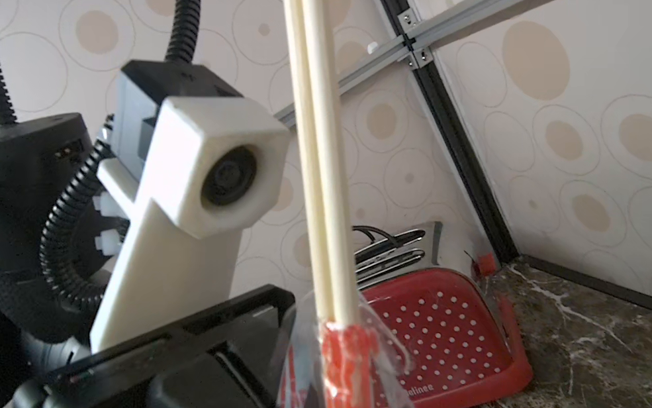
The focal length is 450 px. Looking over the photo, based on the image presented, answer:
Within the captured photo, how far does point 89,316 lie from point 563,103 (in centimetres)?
60.4

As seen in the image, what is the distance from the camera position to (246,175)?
0.125 metres

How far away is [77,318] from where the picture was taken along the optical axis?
0.569ft

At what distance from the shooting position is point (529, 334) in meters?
0.650

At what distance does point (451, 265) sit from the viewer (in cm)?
55.7

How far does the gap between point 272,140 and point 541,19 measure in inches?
21.44

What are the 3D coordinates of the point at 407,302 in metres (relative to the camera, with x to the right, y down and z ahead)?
(0.100, 0.114, 0.553)

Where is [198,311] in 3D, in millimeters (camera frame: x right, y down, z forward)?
(-47, 37, 162)

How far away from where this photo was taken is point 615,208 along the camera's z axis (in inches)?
23.94

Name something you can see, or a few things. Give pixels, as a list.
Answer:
- wrapper (350, 405)

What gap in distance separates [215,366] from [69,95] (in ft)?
2.147

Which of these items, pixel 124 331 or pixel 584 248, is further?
pixel 584 248

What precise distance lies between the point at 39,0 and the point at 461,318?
0.706 m

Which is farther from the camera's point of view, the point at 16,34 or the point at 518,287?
the point at 518,287

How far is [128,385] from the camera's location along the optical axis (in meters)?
0.122

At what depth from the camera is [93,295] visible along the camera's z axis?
0.172m

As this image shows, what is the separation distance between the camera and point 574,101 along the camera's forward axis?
1.896ft

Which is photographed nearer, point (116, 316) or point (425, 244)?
point (116, 316)
